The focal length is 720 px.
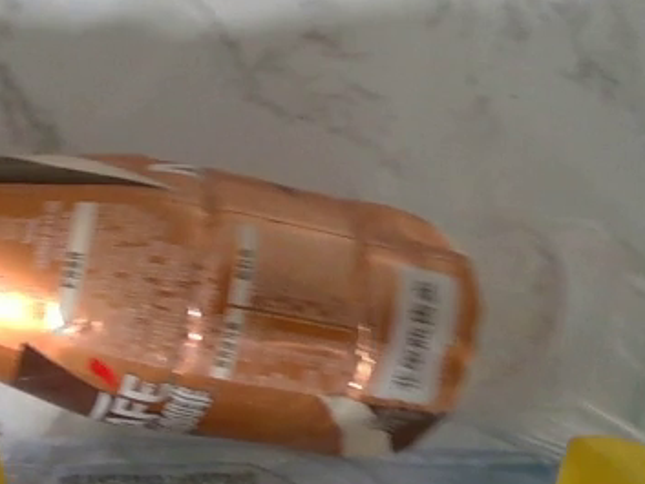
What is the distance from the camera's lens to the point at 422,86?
0.224 meters

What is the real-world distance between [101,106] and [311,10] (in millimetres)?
68

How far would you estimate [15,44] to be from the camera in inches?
6.61

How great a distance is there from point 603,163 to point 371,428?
15.4 centimetres

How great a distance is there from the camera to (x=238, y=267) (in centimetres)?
13.4

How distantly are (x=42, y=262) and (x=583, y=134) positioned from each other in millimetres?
197

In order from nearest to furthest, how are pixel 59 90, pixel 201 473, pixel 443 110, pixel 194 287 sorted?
1. pixel 194 287
2. pixel 201 473
3. pixel 59 90
4. pixel 443 110

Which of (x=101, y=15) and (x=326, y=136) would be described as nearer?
(x=101, y=15)

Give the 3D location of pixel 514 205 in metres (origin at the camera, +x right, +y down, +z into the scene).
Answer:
(0.063, -0.012, 0.242)

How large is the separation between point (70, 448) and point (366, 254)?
9.2 cm

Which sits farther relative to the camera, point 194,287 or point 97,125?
point 97,125

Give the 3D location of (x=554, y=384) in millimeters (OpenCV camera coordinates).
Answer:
(59, 36, 186)

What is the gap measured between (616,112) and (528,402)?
130 millimetres

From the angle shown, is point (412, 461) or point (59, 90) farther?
point (412, 461)

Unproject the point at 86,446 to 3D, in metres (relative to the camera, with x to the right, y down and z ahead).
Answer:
(-0.059, 0.052, 0.176)

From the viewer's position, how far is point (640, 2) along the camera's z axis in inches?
10.59

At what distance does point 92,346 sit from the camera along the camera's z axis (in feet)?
0.421

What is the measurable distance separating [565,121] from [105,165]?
17.2 centimetres

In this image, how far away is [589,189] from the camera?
0.258 m

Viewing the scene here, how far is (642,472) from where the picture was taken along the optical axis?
82 millimetres

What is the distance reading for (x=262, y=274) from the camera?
0.444ft

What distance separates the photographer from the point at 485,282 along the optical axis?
0.581 ft

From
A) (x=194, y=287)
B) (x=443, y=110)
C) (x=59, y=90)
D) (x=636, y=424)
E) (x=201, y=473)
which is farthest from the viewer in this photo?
(x=443, y=110)
